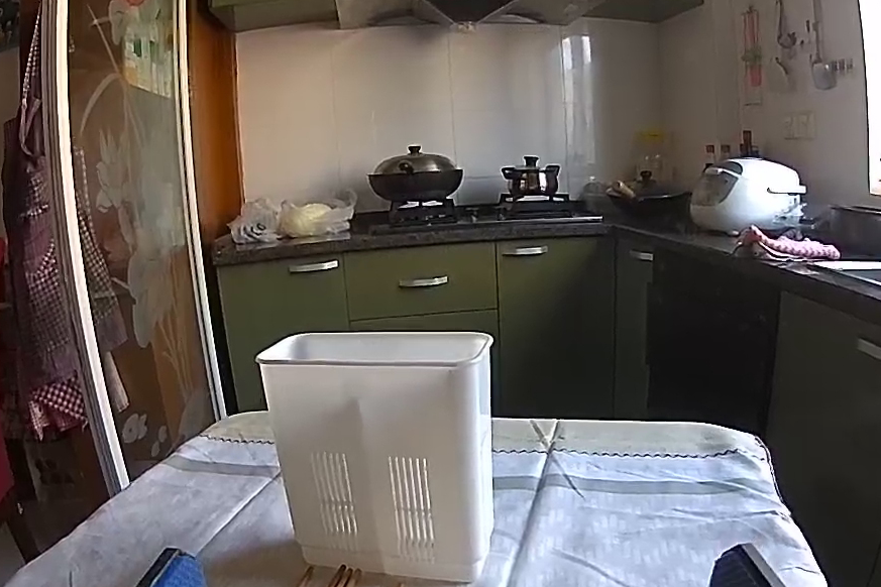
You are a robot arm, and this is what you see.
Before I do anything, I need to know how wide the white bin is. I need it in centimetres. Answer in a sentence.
I'd estimate 13.8cm.

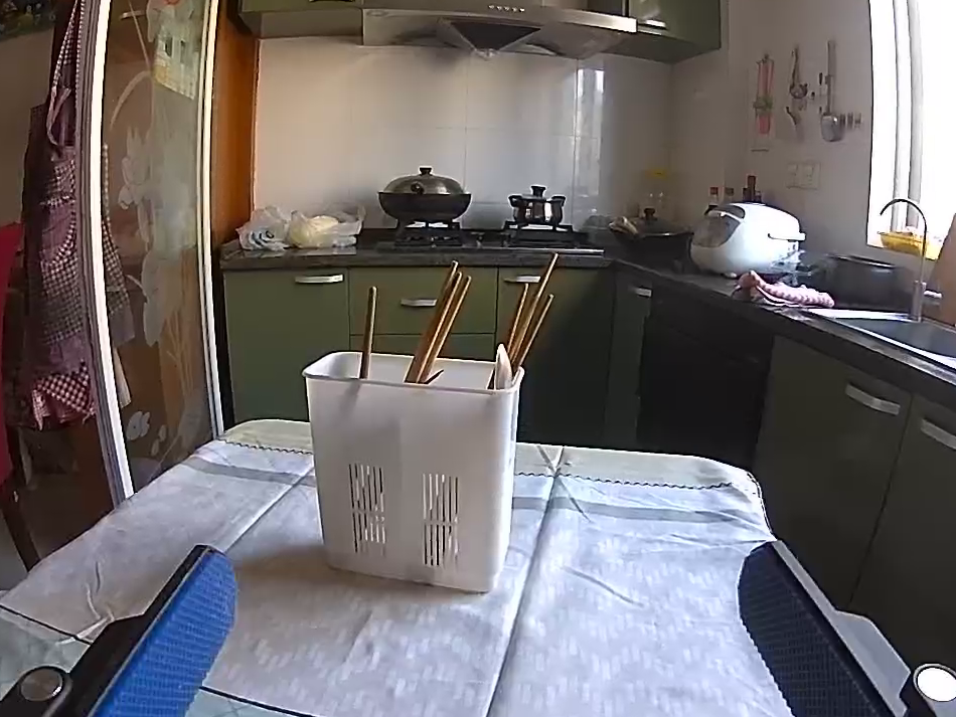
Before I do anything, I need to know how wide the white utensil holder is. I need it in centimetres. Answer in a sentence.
I'd estimate 13.6cm.

